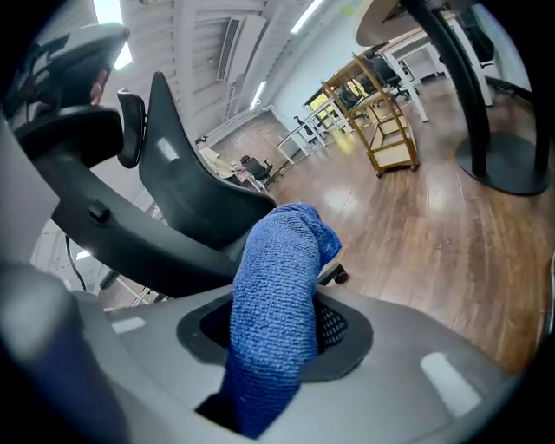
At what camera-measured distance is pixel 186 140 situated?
0.233m

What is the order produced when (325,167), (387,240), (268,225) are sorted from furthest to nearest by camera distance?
(325,167)
(387,240)
(268,225)

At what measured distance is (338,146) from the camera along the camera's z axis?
6.178 ft

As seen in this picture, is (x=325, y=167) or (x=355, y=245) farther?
(x=325, y=167)

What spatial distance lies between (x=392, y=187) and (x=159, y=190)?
1.156 metres

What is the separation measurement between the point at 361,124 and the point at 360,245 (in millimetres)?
2633

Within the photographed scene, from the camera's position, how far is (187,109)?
2.153m

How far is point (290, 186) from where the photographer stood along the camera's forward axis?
7.447ft

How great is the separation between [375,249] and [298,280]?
23.62 inches

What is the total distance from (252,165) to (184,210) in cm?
359.3

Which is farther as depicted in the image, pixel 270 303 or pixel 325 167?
pixel 325 167

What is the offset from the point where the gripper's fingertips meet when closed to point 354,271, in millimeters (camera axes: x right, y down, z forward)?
(345, 173, 376)

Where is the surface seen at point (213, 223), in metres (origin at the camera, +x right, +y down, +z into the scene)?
(-0.183, 0.014, 0.375)

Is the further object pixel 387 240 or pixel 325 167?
pixel 325 167

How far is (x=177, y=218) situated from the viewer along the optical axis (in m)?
0.427

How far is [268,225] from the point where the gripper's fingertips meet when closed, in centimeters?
5.2

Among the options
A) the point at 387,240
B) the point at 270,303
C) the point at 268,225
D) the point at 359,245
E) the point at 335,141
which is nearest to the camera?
the point at 270,303

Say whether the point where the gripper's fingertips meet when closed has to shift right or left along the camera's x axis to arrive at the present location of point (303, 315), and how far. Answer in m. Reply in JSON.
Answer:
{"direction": "right", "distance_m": 0.021}

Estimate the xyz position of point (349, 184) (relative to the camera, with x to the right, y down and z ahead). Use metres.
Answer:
(0.613, -0.279, 0.961)

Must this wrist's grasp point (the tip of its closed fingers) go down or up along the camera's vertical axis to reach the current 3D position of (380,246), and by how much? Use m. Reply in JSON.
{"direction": "down", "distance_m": 0.067}

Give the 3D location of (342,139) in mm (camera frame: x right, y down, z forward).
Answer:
(1277, -1501, 2092)

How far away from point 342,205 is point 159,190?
1.025 metres

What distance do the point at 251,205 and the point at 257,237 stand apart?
0.227 m

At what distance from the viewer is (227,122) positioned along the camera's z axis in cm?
386.3

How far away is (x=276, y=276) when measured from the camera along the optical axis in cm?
6.0

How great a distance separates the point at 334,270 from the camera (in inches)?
17.80

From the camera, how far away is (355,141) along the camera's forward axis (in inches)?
59.26
